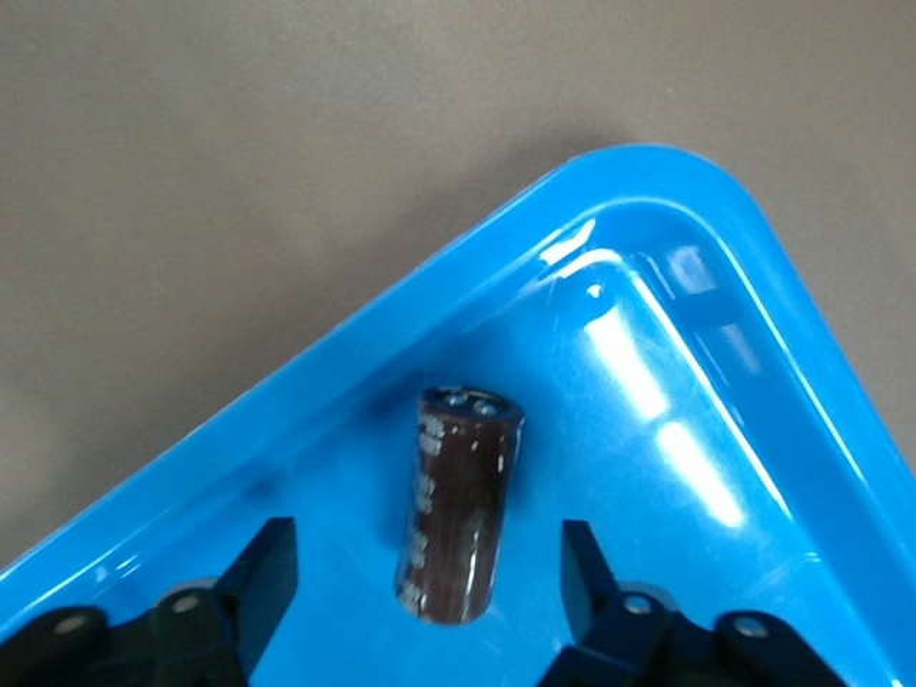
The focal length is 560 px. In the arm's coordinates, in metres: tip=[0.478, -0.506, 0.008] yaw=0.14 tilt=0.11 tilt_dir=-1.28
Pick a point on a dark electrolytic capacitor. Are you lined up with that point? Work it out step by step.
Dark electrolytic capacitor: pixel (468, 425)
Spot straight below the gripper: (427, 559)
Error right in the image ≈ 0.013 m
Error up in the image ≈ 0.048 m
Image right, in the arm's axes = (cos(yaw), sin(yaw)) = (cos(0.14), sin(0.14)) = (0.990, 0.140)
Image up, in the arm's axes = (-sin(yaw), cos(yaw)) = (-0.140, 0.990)
Move = error right * image right + error up * image up = 0.013 * (0.990, 0.140) + 0.048 * (-0.140, 0.990) = (0.006, 0.049) m
New position = tip + move = (0.478, -0.506) + (0.006, 0.049) = (0.484, -0.457) m
Length of the move = sqrt(0.006^2 + 0.049^2) = 0.049 m
Lined up (within 0.02 m)? 0.049 >= 0.02, so no
